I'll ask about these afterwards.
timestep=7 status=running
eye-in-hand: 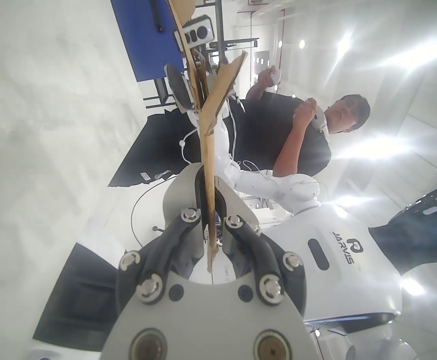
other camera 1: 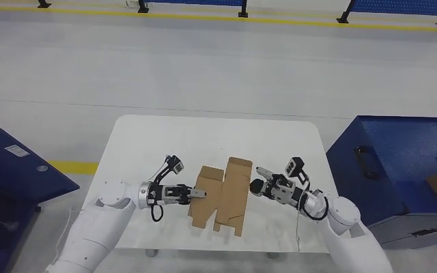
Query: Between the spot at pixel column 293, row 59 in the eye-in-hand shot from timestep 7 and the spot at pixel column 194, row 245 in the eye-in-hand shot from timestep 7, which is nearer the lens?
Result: spot at pixel column 194, row 245 in the eye-in-hand shot from timestep 7
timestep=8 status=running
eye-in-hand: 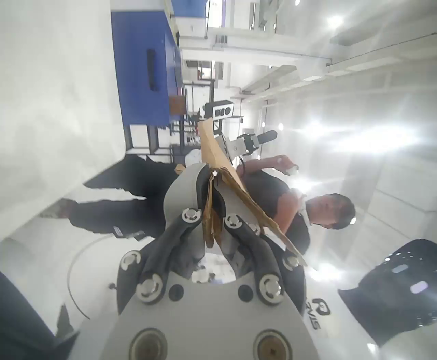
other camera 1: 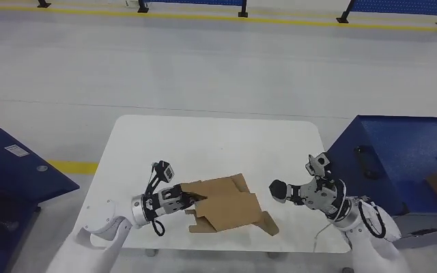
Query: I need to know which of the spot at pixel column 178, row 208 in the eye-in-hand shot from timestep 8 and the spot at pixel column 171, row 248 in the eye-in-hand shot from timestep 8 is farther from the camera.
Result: spot at pixel column 178, row 208 in the eye-in-hand shot from timestep 8
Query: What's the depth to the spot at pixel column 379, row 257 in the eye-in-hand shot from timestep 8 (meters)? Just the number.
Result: 3.71
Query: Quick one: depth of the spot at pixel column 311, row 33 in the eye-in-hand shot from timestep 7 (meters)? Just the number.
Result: 4.70
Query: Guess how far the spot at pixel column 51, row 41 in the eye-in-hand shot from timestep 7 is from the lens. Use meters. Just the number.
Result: 0.22
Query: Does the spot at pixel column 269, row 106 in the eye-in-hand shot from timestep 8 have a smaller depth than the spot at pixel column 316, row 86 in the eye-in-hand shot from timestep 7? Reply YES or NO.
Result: NO
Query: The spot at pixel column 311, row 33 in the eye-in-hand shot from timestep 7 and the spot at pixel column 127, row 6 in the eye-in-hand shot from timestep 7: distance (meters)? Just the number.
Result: 6.73
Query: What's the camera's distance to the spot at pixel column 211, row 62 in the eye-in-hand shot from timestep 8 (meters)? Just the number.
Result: 6.03
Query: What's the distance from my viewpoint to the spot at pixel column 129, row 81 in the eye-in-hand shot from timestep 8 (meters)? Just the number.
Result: 0.59
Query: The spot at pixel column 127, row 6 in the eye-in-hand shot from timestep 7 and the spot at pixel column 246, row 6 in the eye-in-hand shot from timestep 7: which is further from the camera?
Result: spot at pixel column 246, row 6 in the eye-in-hand shot from timestep 7
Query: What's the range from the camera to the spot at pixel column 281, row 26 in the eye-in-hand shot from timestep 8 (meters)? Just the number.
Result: 5.07
